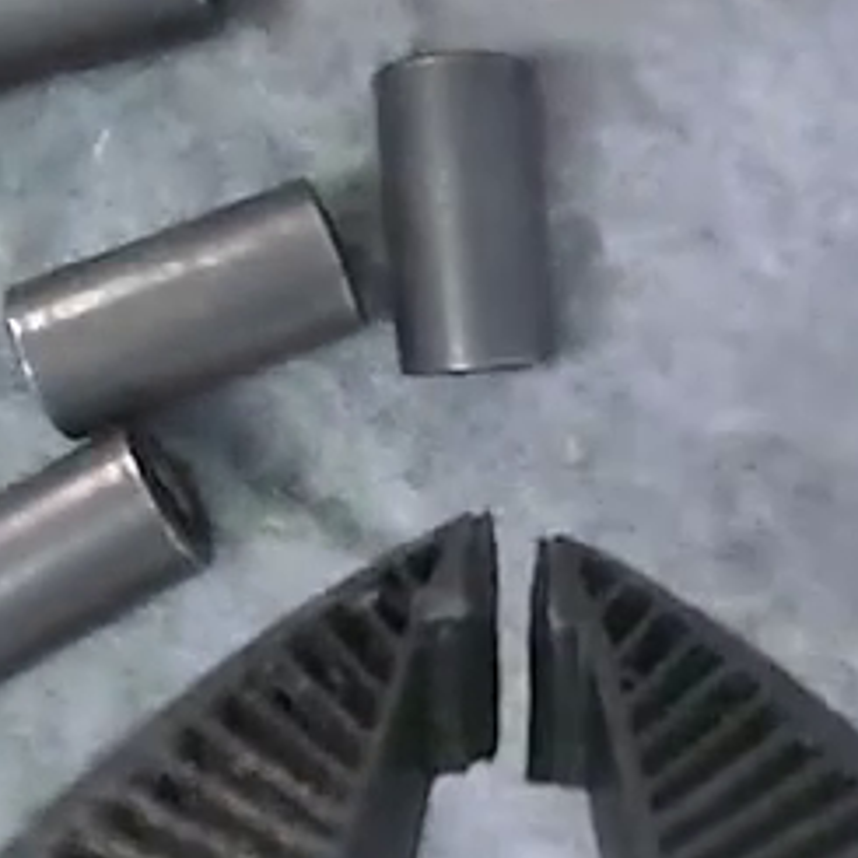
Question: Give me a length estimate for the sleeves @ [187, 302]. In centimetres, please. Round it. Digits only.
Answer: 3

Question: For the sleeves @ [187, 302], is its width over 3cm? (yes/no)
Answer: no

